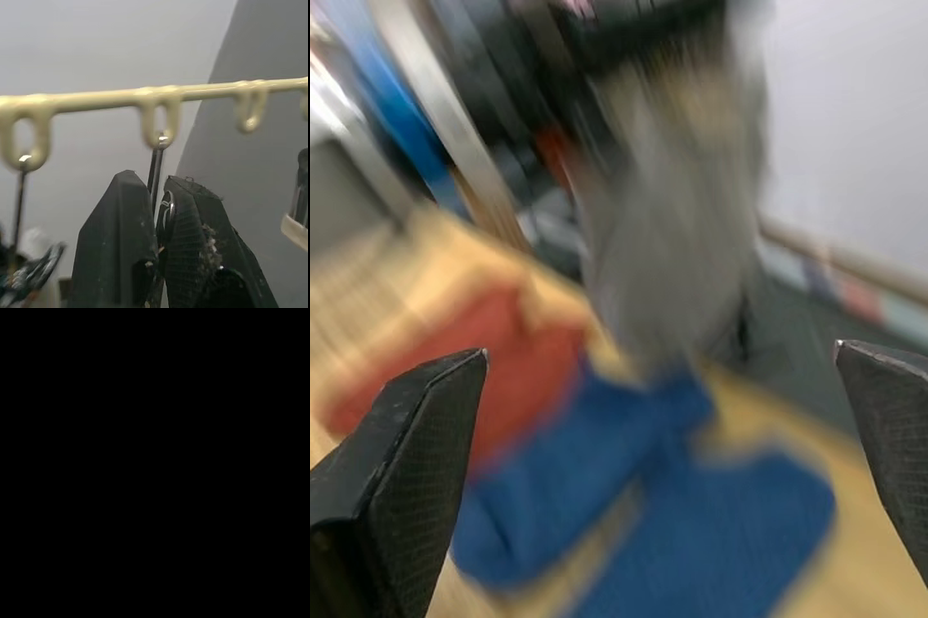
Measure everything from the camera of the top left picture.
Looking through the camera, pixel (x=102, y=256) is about 63 mm away.
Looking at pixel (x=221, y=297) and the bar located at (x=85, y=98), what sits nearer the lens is pixel (x=221, y=297).
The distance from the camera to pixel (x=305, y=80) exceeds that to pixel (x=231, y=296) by 69 mm.
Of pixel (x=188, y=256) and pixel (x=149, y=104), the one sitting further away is pixel (x=149, y=104).
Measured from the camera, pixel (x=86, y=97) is 106 mm away.
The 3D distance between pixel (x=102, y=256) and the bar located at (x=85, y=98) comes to 58 mm.
